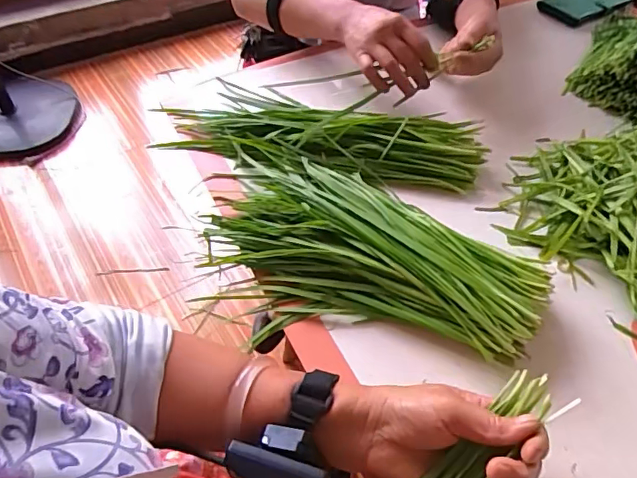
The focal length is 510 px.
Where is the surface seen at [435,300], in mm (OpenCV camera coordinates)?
(102, 54, 443)

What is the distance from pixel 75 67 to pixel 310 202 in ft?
5.75

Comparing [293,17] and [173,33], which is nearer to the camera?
[293,17]

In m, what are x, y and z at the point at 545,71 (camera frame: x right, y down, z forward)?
(0.343, -0.254, 0.770)

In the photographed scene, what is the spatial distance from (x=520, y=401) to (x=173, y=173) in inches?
57.58

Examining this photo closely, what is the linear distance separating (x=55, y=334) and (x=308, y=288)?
22.3cm

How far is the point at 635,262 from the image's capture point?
464 mm

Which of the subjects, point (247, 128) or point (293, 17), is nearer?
point (247, 128)

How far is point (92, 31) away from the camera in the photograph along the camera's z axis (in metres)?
1.91

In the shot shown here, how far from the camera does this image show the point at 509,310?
0.43 m

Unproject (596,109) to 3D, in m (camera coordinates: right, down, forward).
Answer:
(0.368, -0.171, 0.673)

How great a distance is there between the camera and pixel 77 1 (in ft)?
6.08

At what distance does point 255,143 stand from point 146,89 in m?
1.50

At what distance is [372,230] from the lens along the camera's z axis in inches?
18.64

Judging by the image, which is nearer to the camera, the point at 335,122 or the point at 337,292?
the point at 337,292

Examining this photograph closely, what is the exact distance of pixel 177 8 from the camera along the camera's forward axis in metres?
1.97

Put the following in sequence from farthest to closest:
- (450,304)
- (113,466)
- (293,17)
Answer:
1. (293,17)
2. (450,304)
3. (113,466)

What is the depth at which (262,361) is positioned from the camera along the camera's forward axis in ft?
1.26

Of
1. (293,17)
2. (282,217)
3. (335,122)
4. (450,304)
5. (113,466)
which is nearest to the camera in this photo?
(113,466)

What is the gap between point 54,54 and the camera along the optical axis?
1.89 m

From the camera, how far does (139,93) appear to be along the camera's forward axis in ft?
6.08

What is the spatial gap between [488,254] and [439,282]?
0.189 ft

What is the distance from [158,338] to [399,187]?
0.30m
